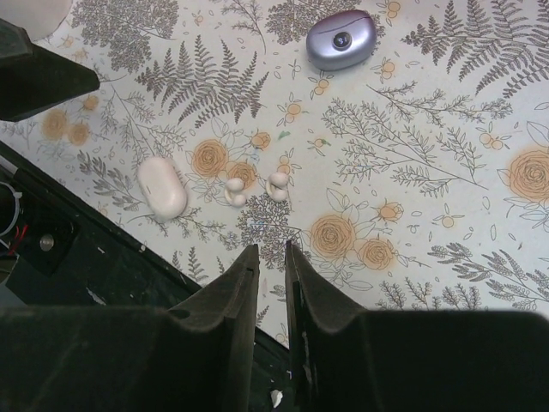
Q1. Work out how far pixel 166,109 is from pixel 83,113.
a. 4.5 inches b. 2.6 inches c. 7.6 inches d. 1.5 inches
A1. a

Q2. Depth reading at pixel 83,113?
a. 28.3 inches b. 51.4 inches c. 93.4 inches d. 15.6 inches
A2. d

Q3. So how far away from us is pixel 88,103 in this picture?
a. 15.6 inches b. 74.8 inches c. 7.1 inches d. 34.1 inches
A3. a

